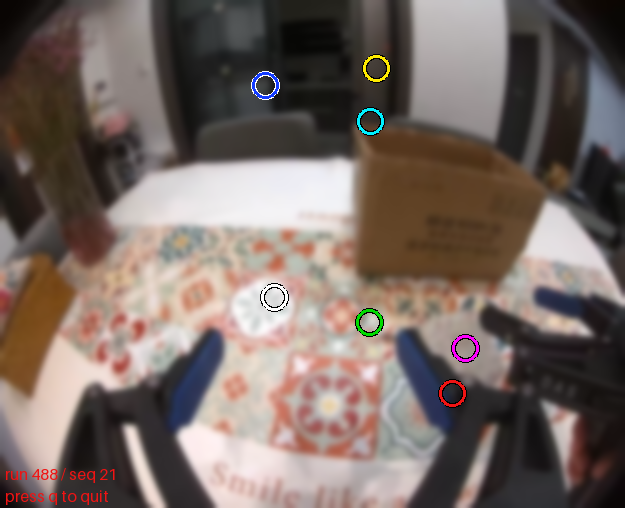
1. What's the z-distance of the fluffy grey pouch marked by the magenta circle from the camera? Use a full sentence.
Along the camera's viewing axis, the fluffy grey pouch marked by the magenta circle is 18.7 centimeters out.
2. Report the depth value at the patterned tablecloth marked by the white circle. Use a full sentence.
The patterned tablecloth marked by the white circle has a depth from the camera of 28.0 centimeters.
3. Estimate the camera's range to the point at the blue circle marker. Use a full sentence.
The point at the blue circle marker sits 114.6 centimeters from the camera.
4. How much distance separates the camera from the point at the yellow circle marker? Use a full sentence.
The range from the camera to the point at the yellow circle marker is 103.5 centimeters.
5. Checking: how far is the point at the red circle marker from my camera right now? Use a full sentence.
The distance between the lens and the point at the red circle marker is 6.3 centimeters.
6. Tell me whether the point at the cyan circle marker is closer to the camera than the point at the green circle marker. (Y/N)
N
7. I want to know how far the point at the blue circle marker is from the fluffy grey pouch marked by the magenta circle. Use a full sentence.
Taking depth into account, the point at the blue circle marker and the fluffy grey pouch marked by the magenta circle are 157.9 centimeters apart.
